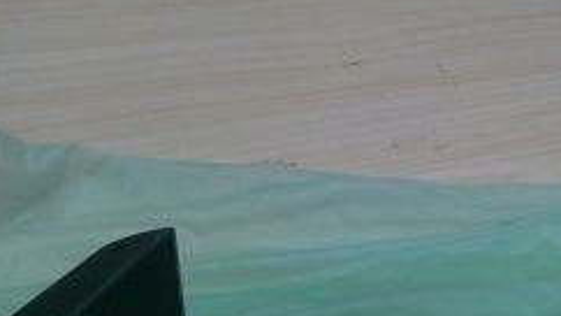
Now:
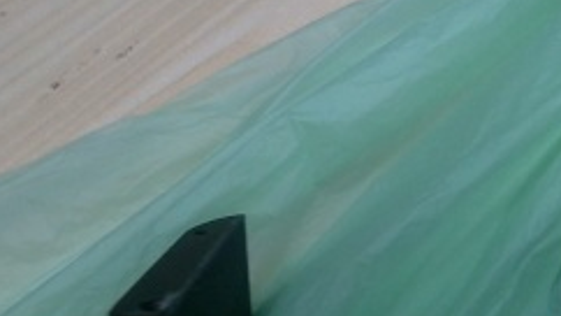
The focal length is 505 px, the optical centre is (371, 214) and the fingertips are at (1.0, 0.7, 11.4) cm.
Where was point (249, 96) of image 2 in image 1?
[505, 207]
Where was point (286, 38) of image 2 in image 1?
[542, 186]
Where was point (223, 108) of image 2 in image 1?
[489, 205]
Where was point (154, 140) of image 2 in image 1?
[442, 201]
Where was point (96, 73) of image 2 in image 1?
[420, 150]
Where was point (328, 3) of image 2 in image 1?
out of view
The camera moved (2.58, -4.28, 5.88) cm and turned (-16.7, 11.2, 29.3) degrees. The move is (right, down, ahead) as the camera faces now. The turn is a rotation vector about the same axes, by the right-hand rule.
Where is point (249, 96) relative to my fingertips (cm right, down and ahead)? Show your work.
Same point in image 1: (505, 207)
Lens distortion: small
Without the rotation = (505, 207) rotated by (16.7, -11.2, -29.3) degrees = (353, 20)
Parallax in x = 353 - 249 = 104 px
Pixels from centre = 353 - 371 = -18 px
Depth = (focal length * move right - pixels from centre * move ahead) / parallax = (505 * 2.58 - (-18) * 5.88) / 104 = (1302.9 - (-105.84)) / 104 = 1408.74 / 104 = 13.5 cm
Right of the camera = (x - centre x) * depth / focal length = (249 - 371) * 13.5 / 505 = -3.3 cm
Down from the camera = (y - centre y) * depth / focal length = (96 - 214) * 13.5 / 505 = -3.2 cm
Offset = (right, down, depth) - fingertips = (-3.3, -3.2, 13.5) - (1.0, 0.7, 11.4) = (-4.3, -3.9, 2.1) cm
If I closed now, would that point be between the fingertips? no
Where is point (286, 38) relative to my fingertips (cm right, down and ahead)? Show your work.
Same point in image 1: (542, 186)
Lens distortion: small
Without the rotation = (542, 186) rotated by (16.7, -11.2, -29.3) degrees = (376, -19)
Parallax in x = 376 - 286 = 90 px
Pixels from centre = 376 - 371 = 5 px
Depth = (focal length * move right - pixels from centre * move ahead) / parallax = (505 * 2.58 - 5 * 5.88) / 90 = (1302.9 - 29.4) / 90 = 1273.5 / 90 = 14.2 cm
Right of the camera = (x - centre x) * depth / focal length = (286 - 371) * 14.2 / 505 = -2.4 cm
Down from the camera = (y - centre y) * depth / focal length = (38 - 214) * 14.2 / 505 = -4.9 cm
Offset = (right, down, depth) - fingertips = (-2.4, -4.9, 14.2) - (1.0, 0.7, 11.4) = (-3.4, -5.6, 2.8) cm
If I closed now, would that point be between the fingertips? no
